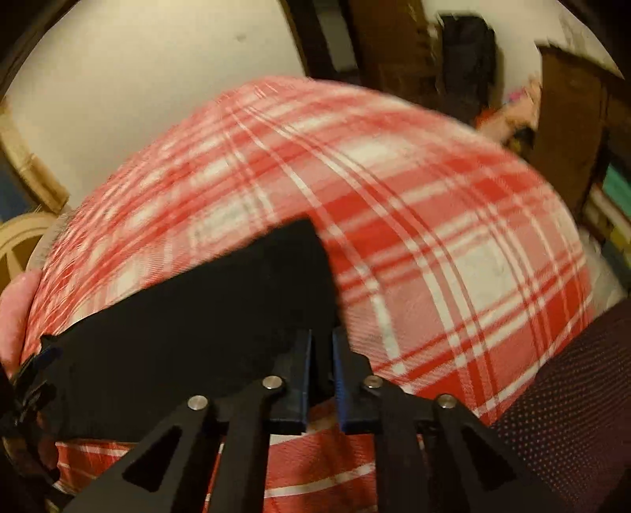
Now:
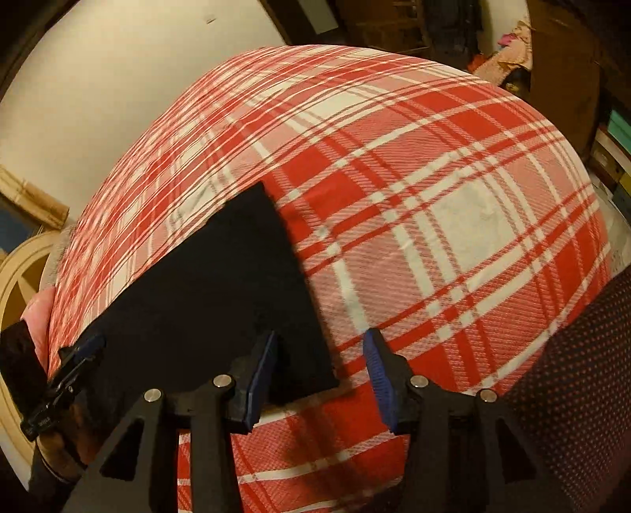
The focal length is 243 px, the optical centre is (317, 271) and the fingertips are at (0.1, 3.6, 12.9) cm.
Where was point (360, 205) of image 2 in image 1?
[396, 248]
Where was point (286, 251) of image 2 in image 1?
[328, 281]
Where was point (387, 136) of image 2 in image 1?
[418, 191]
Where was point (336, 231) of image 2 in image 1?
[374, 269]
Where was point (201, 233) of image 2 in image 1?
[240, 252]
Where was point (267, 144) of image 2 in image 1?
[304, 177]
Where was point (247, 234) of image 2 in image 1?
[288, 260]
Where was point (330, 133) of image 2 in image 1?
[367, 179]
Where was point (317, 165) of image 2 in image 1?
[356, 207]
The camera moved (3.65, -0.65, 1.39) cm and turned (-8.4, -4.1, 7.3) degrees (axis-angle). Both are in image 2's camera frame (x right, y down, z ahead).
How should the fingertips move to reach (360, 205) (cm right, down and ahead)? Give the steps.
Same point in image 1: (396, 248)
Lens distortion: small
Corrected for the turn = (396, 248) rotated by (8.4, 4.1, -7.3) degrees = (412, 199)
Shift in x = 412 - 360 = 52 px
Pixels from centre = 412 - 317 = 95 px
Depth = (focal length * move right - pixels from centre * move ahead) / shift = (243 * 3.65 - 95 * 1.39) / 52 = (886.95 - 132.05) / 52 = 754.9 / 52 = 14.5 cm
Right of the camera: about 2.7 cm
Down from the camera: about -4.1 cm
From the fingertips = (right, down, depth) - fingertips = (2.7, -4.1, 14.5) - (0.1, 3.6, 12.9) = (2.6, -7.7, 1.6) cm
Between the fingers? no
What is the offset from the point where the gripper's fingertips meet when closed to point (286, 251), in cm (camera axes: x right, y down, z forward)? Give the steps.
Same point in image 1: (328, 281)
Lens distortion: small
Corrected for the turn = (328, 281) rotated by (8.4, 4.1, -7.3) degrees = (345, 243)
Shift in x = 345 - 286 = 59 px
Pixels from centre = 345 - 317 = 28 px
Depth = (focal length * move right - pixels from centre * move ahead) / shift = (243 * 3.65 - 28 * 1.39) / 59 = (886.95 - 38.92) / 59 = 848.03 / 59 = 14.4 cm
Right of the camera = (x - centre x) * depth / focal length = (286 - 317) * 14.4 / 243 = -1.8 cm
Down from the camera = (y - centre y) * depth / focal length = (251 - 271) * 14.4 / 243 = -1.2 cm
From the fingertips = (right, down, depth) - fingertips = (-1.8, -1.2, 14.4) - (0.1, 3.6, 12.9) = (-1.9, -4.8, 1.5) cm
Between the fingers? no
